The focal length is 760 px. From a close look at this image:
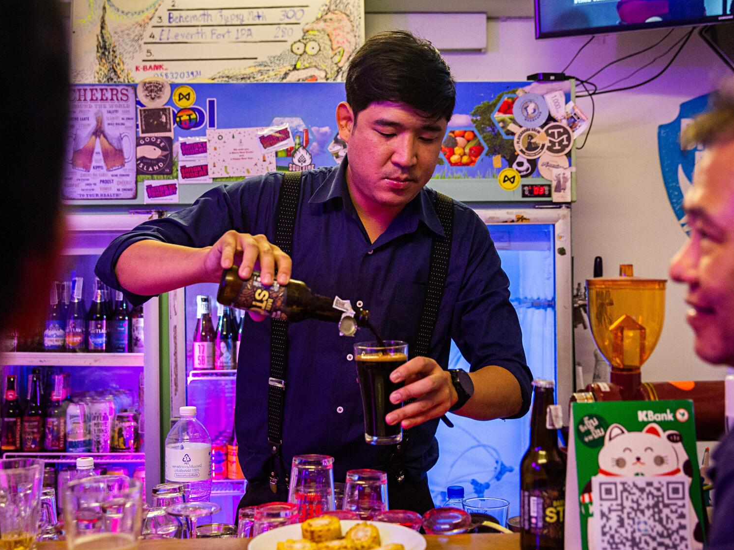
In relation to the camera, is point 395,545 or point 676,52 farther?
point 676,52

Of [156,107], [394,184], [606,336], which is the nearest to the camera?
[606,336]

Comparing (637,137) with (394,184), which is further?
(637,137)

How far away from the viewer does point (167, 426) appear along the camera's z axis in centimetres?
333

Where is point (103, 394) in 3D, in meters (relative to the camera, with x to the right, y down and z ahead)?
(-1.30, 0.59, 3.74)

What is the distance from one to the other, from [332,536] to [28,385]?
113 inches

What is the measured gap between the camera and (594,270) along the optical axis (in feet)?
12.2

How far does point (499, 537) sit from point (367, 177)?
103 cm

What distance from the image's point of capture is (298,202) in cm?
228

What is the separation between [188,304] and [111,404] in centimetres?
58

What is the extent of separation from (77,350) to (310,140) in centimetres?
147

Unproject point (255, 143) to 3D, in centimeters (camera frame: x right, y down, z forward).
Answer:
(-51, -60, 347)

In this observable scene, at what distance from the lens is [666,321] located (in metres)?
3.93

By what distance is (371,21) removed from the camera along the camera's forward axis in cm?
393

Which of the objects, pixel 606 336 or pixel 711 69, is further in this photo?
pixel 711 69

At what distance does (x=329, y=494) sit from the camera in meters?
1.61

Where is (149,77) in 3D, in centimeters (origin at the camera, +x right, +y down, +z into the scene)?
(-104, -95, 363)

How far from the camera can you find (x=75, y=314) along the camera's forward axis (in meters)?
3.73

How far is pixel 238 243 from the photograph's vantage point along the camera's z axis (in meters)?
1.61

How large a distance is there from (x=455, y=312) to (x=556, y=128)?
1415 mm

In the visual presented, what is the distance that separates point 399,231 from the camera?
2266 mm

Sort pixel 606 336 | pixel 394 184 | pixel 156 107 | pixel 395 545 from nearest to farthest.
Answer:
1. pixel 395 545
2. pixel 606 336
3. pixel 394 184
4. pixel 156 107

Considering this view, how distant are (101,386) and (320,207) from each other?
211 centimetres
